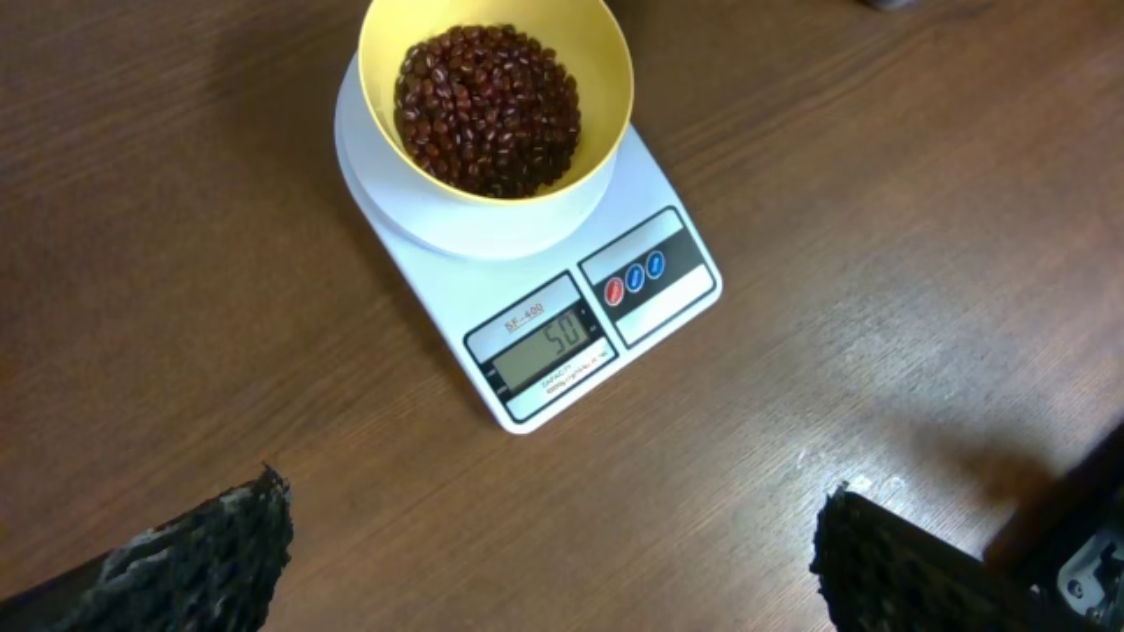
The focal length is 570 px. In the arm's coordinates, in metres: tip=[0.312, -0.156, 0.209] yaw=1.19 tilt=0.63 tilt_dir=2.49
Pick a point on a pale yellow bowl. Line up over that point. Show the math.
Pale yellow bowl: pixel (590, 51)
Where the gripper would land: (482, 437)
Error right in the picture ~ 0.044 m
Error up in the picture ~ 0.190 m
Picture right, in the arm's axes = (cos(yaw), sin(yaw)) = (cos(1.19), sin(1.19)) = (0.372, 0.928)
Picture up, in the arm's axes = (-sin(yaw), cos(yaw)) = (-0.928, 0.372)
Move = error right * picture right + error up * picture up = 0.044 * (0.372, 0.928) + 0.190 * (-0.928, 0.372) = (-0.160, 0.112) m
New position = tip + move = (0.312, -0.156) + (-0.160, 0.112) = (0.152, -0.044) m
Distance to move = sqrt((-0.160)**2 + 0.112**2) = 0.195 m
Already lined up (within 0.02 m)? 0.195 >= 0.02, so no
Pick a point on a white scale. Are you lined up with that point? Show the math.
White scale: pixel (552, 304)
Where the gripper would land: (482, 437)
Error right in the picture ~ 0.034 m
Error up in the picture ~ 0.072 m
Picture right, in the arm's axes = (cos(yaw), sin(yaw)) = (cos(1.19), sin(1.19)) = (0.372, 0.928)
Picture up, in the arm's axes = (-sin(yaw), cos(yaw)) = (-0.928, 0.372)
Move = error right * picture right + error up * picture up = 0.034 * (0.372, 0.928) + 0.072 * (-0.928, 0.372) = (-0.054, 0.058) m
New position = tip + move = (0.312, -0.156) + (-0.054, 0.058) = (0.258, -0.098) m
Distance to move = sqrt((-0.054)**2 + 0.058**2) = 0.079 m
Lined up (within 0.02 m)? 0.079 >= 0.02, so no
